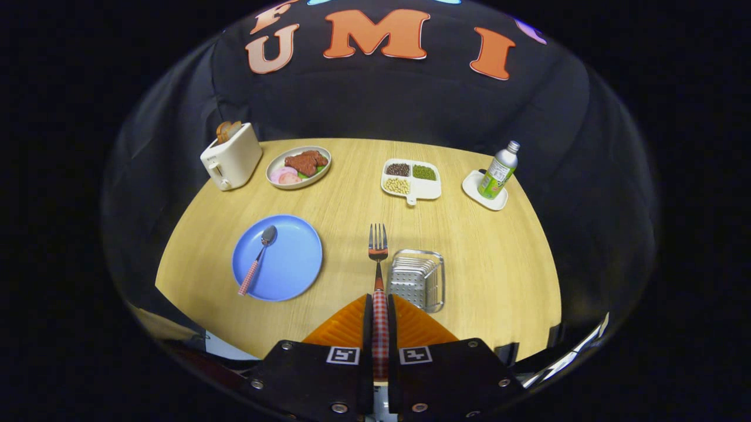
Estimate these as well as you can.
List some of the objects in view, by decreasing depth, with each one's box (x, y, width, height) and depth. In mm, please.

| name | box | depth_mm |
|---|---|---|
| brown meat | [285, 154, 31, 23] | 503 |
| white divided tray | [462, 170, 46, 41] | 487 |
| white divided tray | [381, 159, 61, 47] | 460 |
| white toaster | [200, 123, 62, 67] | 400 |
| spoon with checkered handle | [238, 225, 39, 71] | 363 |
| green bottle | [478, 141, 42, 58] | 342 |
| blue plate | [232, 215, 91, 86] | 335 |

